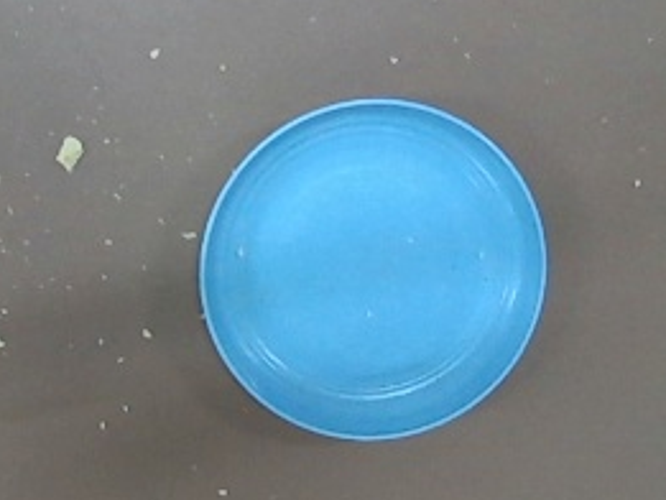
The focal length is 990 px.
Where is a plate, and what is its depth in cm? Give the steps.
Pixel: (373, 253)
Edges: (200, 270), (544, 270)
Span in pixels = 544 - 200 = 344 px
Real span: about 19.9 cm
Distance from the camera = focal length * real span / span in pixels = 990 * 19.9 / 344 = 57.3 cm
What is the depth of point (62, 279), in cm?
58.3
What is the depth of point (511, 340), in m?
0.577
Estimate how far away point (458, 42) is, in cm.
57.0
